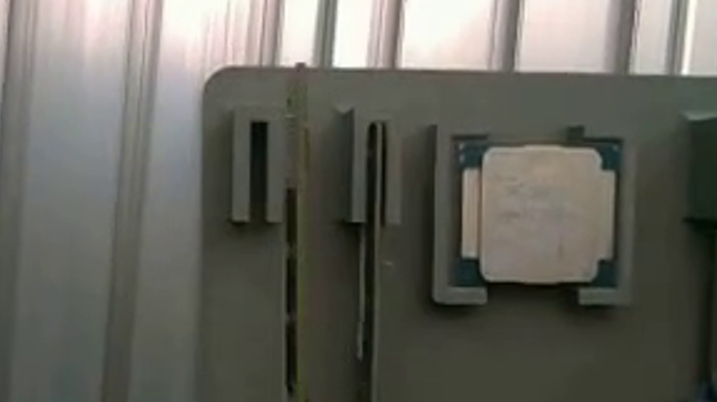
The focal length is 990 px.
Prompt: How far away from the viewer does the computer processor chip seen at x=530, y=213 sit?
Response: It's about 309 mm away.

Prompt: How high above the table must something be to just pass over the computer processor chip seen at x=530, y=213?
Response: It reaches 23 mm.

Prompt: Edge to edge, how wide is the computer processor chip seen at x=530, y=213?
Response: 49 mm or so.

